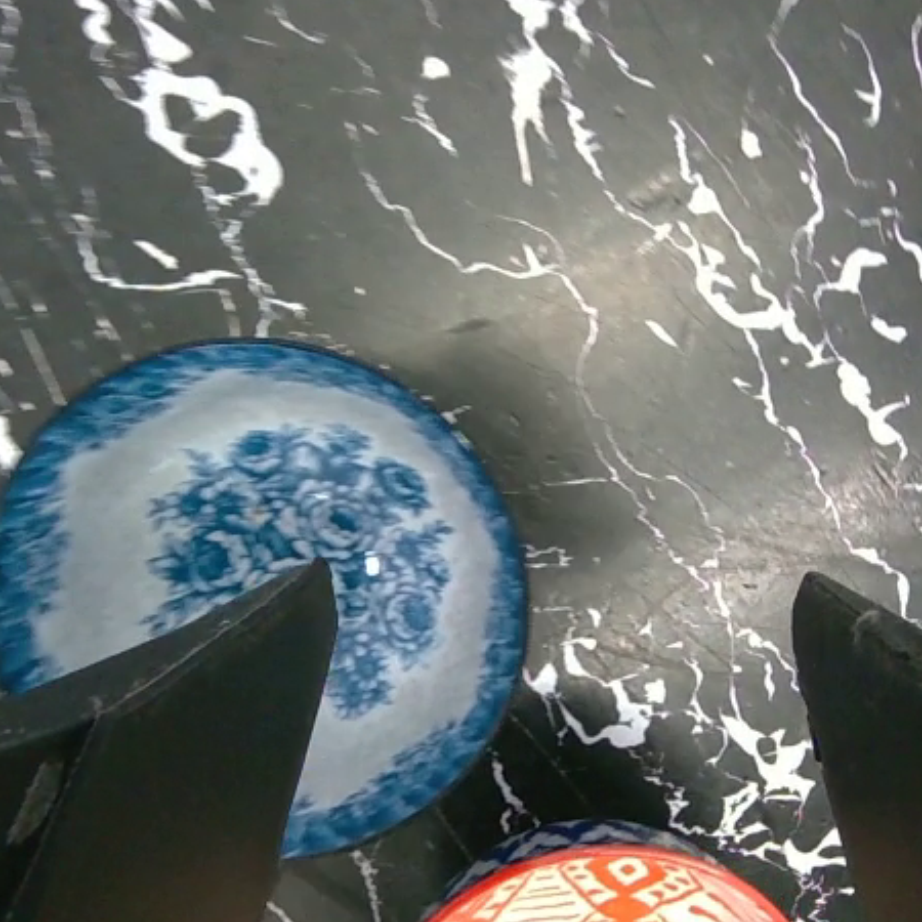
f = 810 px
Does the end effector need a leftward or rightward shift to align with the red-orange bowl @ (605, 916)?
Answer: right
